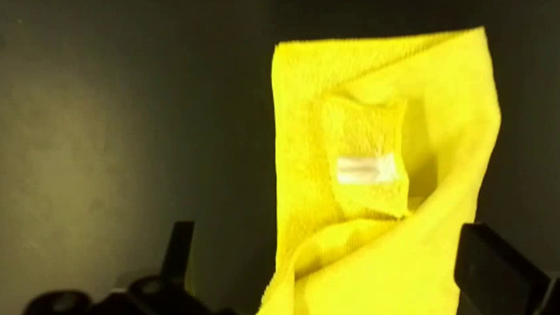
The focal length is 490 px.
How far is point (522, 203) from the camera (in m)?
0.32
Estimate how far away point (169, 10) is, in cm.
34.7
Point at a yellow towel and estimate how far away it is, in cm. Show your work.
Location: (386, 104)
Endpoints: (277, 182), (476, 196)
Span in pixels = sqrt((476 - 277)^2 + (196 - 182)^2) = 199 px
Actual span: about 12.7 cm
Distance from the camera = focal length * actual span / span in pixels = 490 * 12.7 / 199 = 31.3 cm
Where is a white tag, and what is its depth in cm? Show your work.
Location: (360, 169)
Endpoints: (337, 172), (396, 167)
Span in pixels = sqrt((396 - 337)^2 + (172 - 167)^2) = 59 px
Actual span: about 3.7 cm
Distance from the camera = focal length * actual span / span in pixels = 490 * 3.7 / 59 = 30.7 cm
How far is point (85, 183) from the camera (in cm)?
38.7
